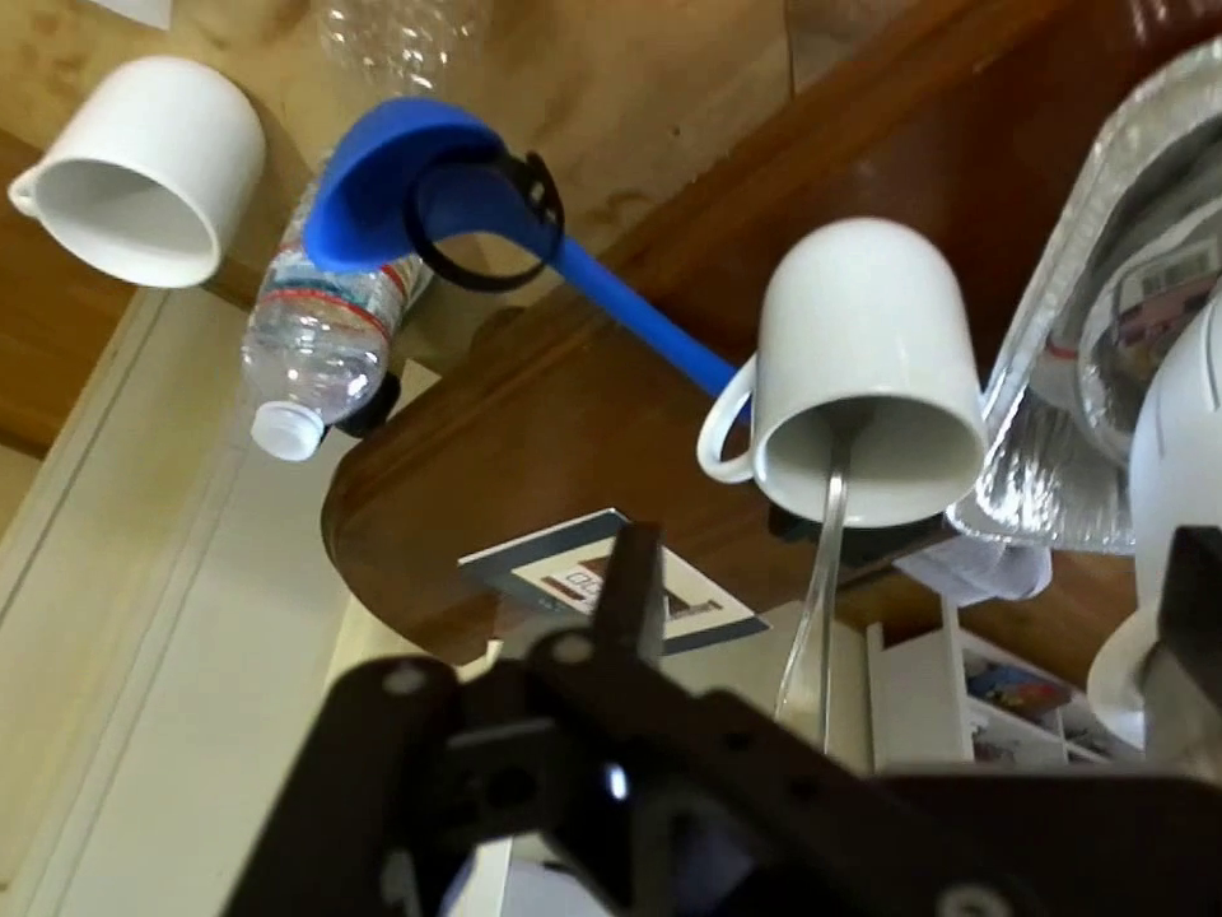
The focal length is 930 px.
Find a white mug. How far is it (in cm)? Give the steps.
Location: (125, 224)
Endpoints: (86, 260), (232, 84)
Size in the image = sqrt((232 - 86)^2 + (260 - 84)^2) = 229 px
Real size ≈ 11.9 cm
Distance = focal length * real size / size in the image = 930 * 11.9 / 229 = 48.3 cm
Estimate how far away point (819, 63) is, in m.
0.477
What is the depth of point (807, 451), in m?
0.354
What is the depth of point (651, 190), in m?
0.554
